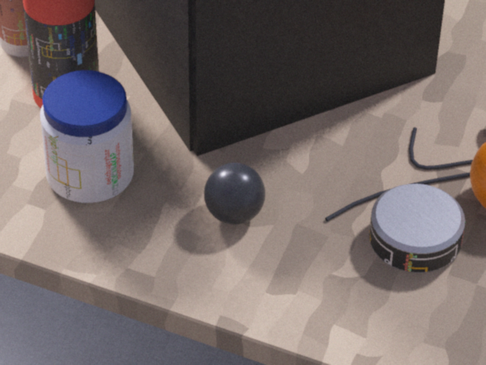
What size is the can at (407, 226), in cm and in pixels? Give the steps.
Actual size ≈ 8.3 cm
Edges: (370, 221), (462, 234)
Size in the image = √((462 − 370)² + (234 − 221)²) = 93 px
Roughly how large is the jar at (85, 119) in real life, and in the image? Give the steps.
Actual size ≈ 12.2 cm
Edges: (81, 71), (94, 202)
Size in the image = √((94 − 81)² + (202 − 71)²) = 132 px
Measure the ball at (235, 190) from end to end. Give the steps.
Actual size ≈ 5.5 cm
Edges: (235, 163), (235, 223)
Size in the image = 223 − 163 = 60 px
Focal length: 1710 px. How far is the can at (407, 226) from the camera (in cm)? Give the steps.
Depth = focal length × actual size ÷ size in the image = 1710 × 8.3 ÷ 93 = 152.6 cm
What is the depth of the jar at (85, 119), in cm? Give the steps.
Depth = focal length × actual size ÷ size in the image = 1710 × 12.2 ÷ 132 = 158.0 cm
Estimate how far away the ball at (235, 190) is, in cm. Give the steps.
Depth = focal length × actual size ÷ size in the image = 1710 × 5.5 ÷ 60 = 156.8 cm
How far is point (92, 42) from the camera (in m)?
1.63
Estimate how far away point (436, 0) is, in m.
1.65
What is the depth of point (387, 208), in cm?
155.0
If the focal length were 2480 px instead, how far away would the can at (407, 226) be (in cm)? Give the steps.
Depth = focal length × actual size ÷ size in the image = 2480 × 8.3 ÷ 93 = 221.3 cm
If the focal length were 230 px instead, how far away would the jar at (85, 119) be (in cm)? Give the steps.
Depth = focal length × actual size ÷ size in the image = 230 × 12.2 ÷ 132 = 21.3 cm
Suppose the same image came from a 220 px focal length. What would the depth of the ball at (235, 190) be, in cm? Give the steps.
Depth = focal length × actual size ÷ size in the image = 220 × 5.5 ÷ 60 = 20.2 cm
